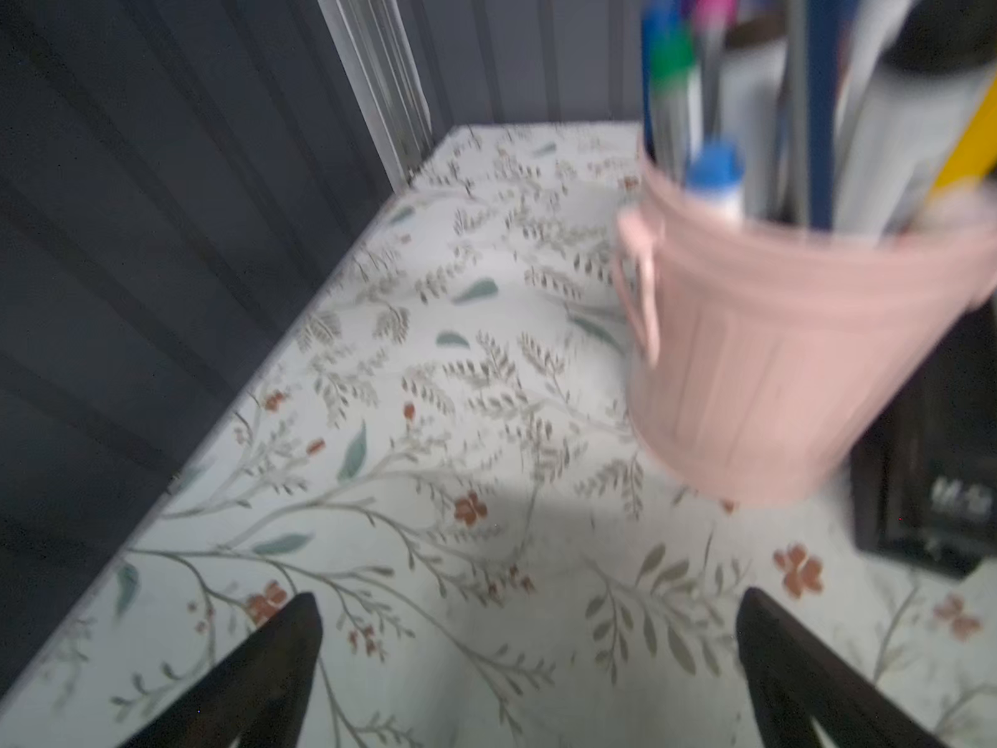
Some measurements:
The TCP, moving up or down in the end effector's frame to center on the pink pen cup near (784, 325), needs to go 53 millimetres up.
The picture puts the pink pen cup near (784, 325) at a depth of 98 millimetres.
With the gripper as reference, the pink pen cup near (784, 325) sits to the right.
